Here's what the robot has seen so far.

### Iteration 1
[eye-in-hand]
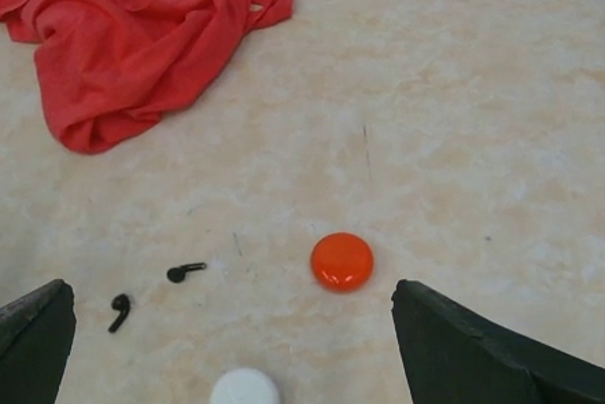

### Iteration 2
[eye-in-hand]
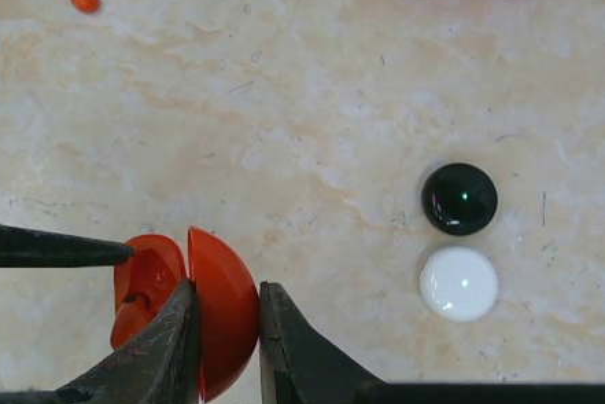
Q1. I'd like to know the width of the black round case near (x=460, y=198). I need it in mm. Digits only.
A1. 48


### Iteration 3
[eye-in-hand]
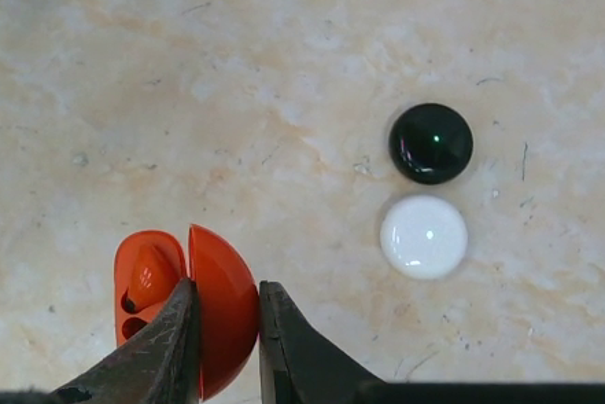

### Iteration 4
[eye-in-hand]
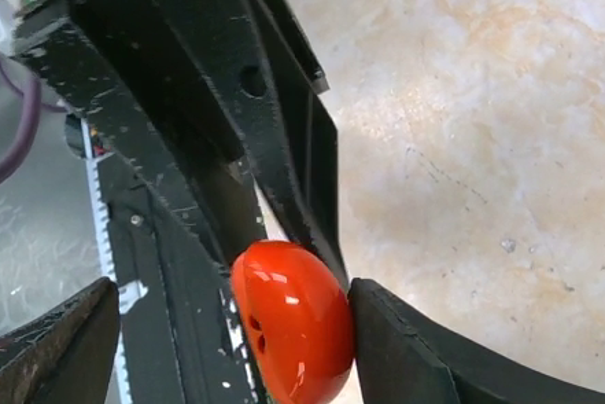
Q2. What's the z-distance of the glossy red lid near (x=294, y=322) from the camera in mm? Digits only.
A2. 141

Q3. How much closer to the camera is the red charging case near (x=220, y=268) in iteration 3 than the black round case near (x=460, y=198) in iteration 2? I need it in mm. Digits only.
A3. 211

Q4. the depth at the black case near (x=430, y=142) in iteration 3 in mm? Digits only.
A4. 311

